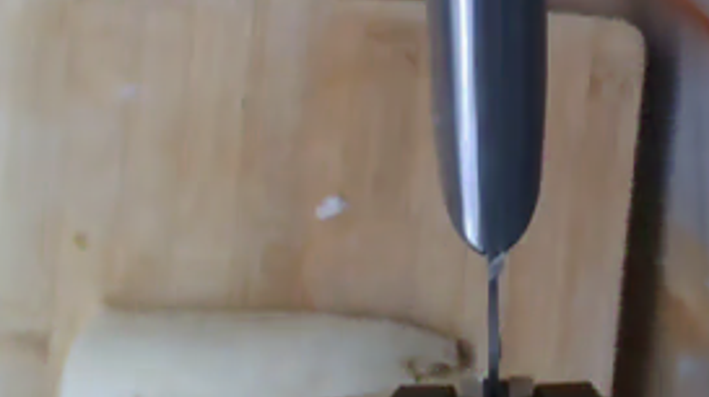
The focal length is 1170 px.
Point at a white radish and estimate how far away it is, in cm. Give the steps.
Position in the image: (154, 361)
Endpoints: (66, 360), (463, 360)
Apparent span = 463 - 66 = 397 px
Real span ≈ 13.8 cm
Depth = focal length * real span / apparent span = 1170 * 13.8 / 397 = 40.7 cm
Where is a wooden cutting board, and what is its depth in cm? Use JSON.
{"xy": [201, 110], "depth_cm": 41.1}
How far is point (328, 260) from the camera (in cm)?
41.1
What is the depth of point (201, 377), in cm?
39.6
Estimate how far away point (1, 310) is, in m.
0.411
